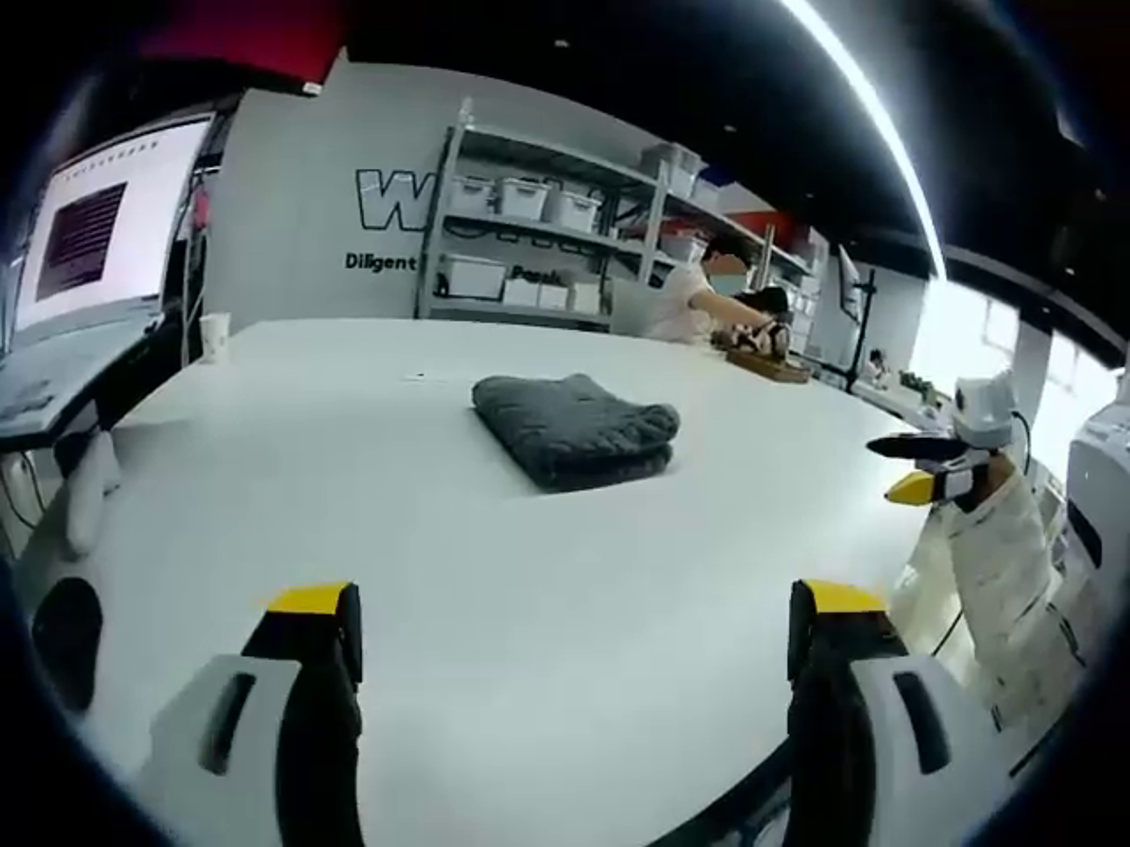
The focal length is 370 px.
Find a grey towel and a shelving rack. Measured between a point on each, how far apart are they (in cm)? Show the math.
Grey towel: at (574, 436), depth ≈ 33.5 cm
Shelving rack: at (477, 142), depth ≈ 185.4 cm
Gap across the image ≈ 193.0 cm
Depth gap = 185.4 - 33.5 = 151.9 cm
Distance = √(gap across the image² + depth gap²) = √(193.0² + 151.9²) = 245.6 cm
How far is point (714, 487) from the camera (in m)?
0.383
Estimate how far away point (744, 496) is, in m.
0.372
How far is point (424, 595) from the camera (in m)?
0.190
